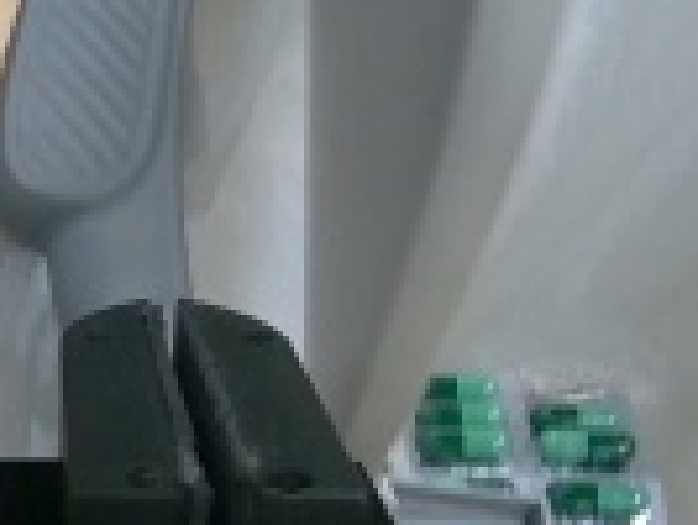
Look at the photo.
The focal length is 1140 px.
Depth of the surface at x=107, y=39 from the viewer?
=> 190 mm
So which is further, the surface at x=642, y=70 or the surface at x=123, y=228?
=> the surface at x=642, y=70
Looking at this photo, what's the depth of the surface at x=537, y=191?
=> 298 mm
